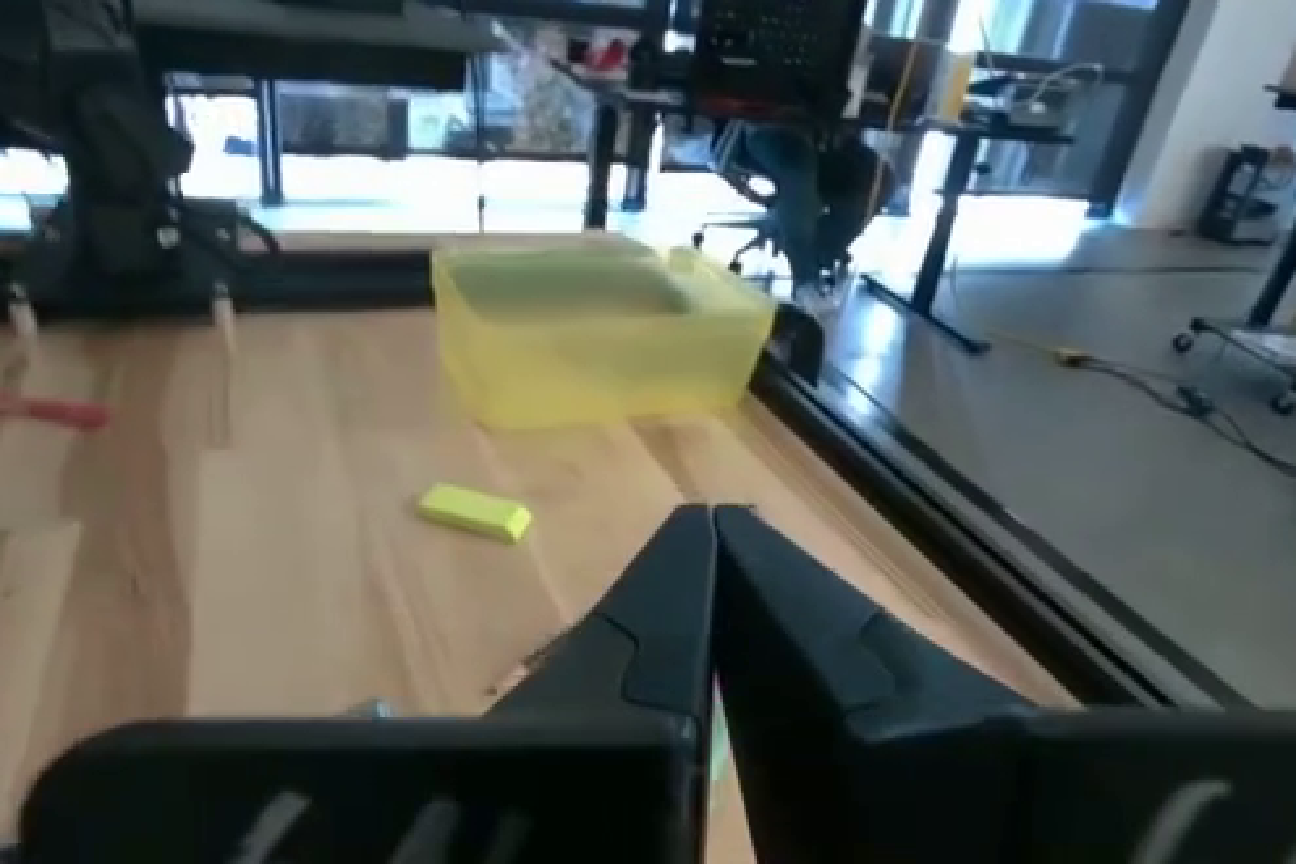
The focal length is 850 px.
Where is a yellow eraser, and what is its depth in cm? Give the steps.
Position in the image: (462, 509)
Endpoints: (423, 498), (527, 526)
Size in the image = √((527 − 423)² + (526 − 498)²) = 108 px
True size ≈ 5.1 cm
Distance = focal length × true size ÷ size in the image = 850 × 5.1 ÷ 108 = 40.1 cm
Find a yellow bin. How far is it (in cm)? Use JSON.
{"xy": [590, 331], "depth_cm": 45.5}
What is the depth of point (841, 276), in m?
3.369
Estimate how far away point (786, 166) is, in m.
3.128
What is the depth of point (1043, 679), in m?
0.346
